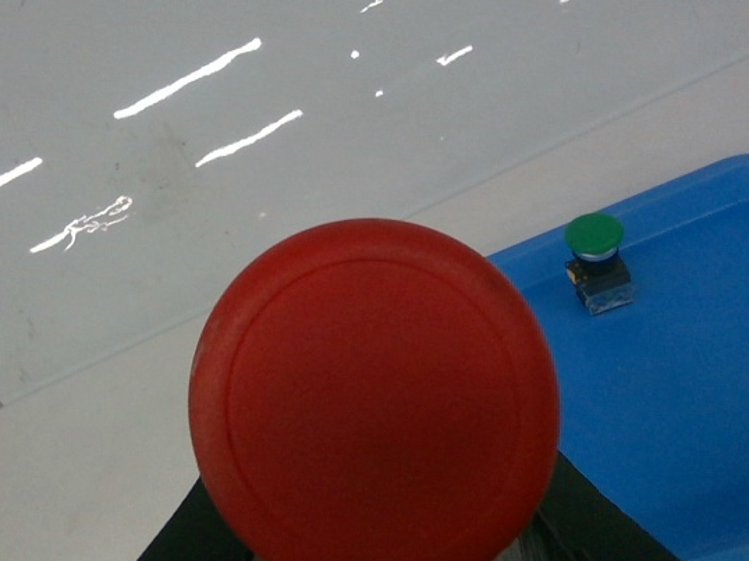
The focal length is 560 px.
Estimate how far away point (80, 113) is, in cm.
59.2
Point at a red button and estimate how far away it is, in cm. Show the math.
Pixel: (373, 389)
Edge pixels: (188, 393), (558, 393)
Span in the image = 558 - 188 = 370 px
Actual span ≈ 4.3 cm
Depth = focal length · actual span / span in the image = 560 · 4.3 / 370 = 6.5 cm
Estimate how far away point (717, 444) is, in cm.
33.4
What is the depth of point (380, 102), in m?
0.587
